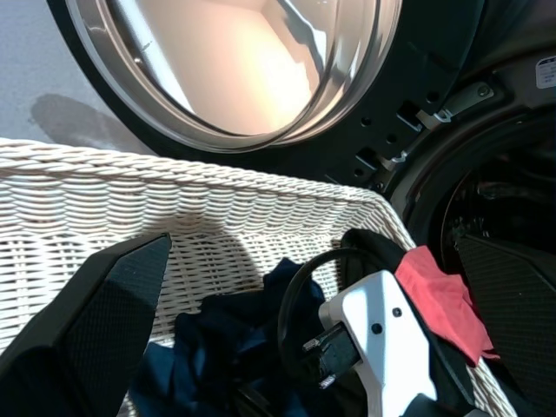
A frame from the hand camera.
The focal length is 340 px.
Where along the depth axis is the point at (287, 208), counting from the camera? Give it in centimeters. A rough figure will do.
~34 centimeters
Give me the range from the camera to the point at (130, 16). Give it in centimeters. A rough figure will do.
~31 centimeters
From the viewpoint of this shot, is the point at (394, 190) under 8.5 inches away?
No
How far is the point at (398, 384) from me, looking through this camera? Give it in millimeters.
~164 millimeters
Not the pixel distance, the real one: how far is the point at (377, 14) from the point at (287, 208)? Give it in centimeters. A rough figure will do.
~18 centimeters
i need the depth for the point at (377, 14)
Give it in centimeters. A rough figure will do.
~28 centimeters
